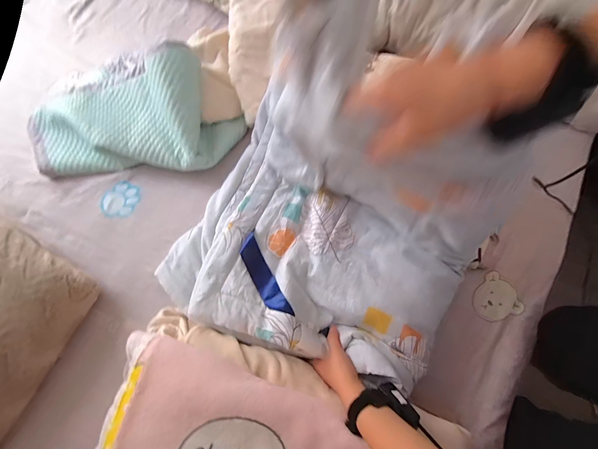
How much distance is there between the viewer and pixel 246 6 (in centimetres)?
78.4

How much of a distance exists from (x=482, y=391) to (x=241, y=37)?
91.9cm

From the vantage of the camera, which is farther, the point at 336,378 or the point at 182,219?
the point at 182,219

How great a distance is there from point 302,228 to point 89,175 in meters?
0.575

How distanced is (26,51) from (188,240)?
0.828 metres

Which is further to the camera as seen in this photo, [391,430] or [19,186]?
[19,186]

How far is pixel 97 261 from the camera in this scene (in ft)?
2.354

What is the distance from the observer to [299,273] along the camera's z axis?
613 mm

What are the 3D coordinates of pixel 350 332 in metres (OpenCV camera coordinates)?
(0.092, 0.192, 0.565)

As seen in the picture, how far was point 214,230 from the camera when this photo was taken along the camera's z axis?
0.683 meters

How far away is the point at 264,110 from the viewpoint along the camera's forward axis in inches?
28.75

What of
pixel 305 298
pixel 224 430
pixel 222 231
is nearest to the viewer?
pixel 224 430

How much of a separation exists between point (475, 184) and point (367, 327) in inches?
13.05

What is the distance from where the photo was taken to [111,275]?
705mm

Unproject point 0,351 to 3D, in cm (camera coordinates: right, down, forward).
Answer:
(-52.8, 22.5, 56.1)

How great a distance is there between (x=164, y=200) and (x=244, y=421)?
1.804ft

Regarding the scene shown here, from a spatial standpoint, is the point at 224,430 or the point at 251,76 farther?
the point at 251,76

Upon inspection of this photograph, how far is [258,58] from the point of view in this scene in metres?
0.770

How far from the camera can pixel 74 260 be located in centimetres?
71.5

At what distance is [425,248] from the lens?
0.627 meters

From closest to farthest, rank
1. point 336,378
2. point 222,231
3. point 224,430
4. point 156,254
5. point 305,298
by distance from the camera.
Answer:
point 224,430 < point 336,378 < point 305,298 < point 222,231 < point 156,254

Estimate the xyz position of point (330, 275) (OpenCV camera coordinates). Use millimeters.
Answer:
(59, 97, 595)

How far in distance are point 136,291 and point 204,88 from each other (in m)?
0.514
